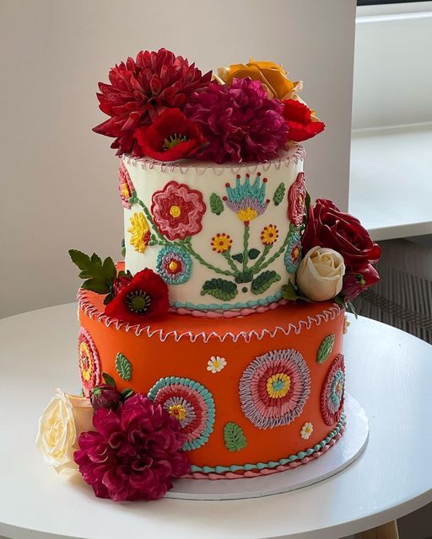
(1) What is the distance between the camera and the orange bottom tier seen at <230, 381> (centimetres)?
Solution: 107.9 cm.
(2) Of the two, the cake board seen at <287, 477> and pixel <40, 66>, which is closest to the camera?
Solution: The cake board seen at <287, 477>.
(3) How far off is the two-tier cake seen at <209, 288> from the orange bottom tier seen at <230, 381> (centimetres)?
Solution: 7.6 cm.
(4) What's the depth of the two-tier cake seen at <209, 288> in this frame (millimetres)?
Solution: 1095 mm.
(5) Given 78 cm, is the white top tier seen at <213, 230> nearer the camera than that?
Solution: No.
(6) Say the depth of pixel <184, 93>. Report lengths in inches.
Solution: 42.7 in.
